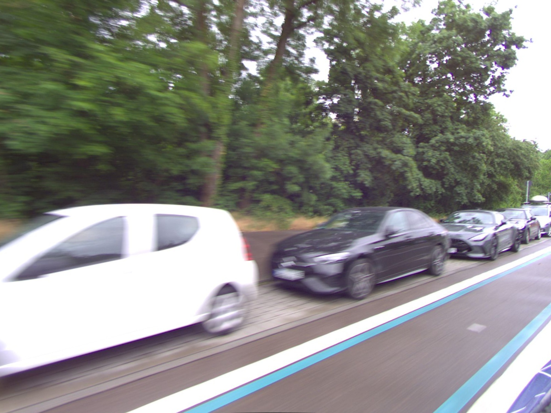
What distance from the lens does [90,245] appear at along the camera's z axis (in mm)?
3132

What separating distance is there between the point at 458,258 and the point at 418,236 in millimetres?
3699

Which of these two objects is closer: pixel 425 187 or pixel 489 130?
pixel 425 187

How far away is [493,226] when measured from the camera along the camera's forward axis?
9.81 meters

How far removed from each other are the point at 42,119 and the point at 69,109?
588 millimetres

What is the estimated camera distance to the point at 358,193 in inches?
676

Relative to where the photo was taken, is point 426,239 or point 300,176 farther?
point 300,176

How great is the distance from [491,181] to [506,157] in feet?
6.12

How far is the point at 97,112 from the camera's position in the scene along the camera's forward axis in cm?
792

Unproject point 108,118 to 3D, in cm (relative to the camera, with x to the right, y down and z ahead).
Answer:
(-406, -206, 829)

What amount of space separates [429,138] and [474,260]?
1555 cm

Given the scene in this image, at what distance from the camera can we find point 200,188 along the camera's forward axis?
1280cm

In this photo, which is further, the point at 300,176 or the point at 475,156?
the point at 475,156

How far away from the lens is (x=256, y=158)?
1359 cm

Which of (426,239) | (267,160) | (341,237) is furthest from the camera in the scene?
(267,160)

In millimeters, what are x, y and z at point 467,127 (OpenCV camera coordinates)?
(12864, -5102, 22832)

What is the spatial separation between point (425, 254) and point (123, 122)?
24.2ft

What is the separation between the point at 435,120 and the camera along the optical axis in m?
22.4

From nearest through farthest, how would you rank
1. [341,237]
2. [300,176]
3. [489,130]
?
[341,237] < [300,176] < [489,130]

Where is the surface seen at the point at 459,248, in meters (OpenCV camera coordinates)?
(5.00, 1.11, 9.32)

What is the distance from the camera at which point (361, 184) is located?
19245 millimetres

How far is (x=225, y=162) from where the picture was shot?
13.4 metres

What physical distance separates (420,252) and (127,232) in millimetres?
5564
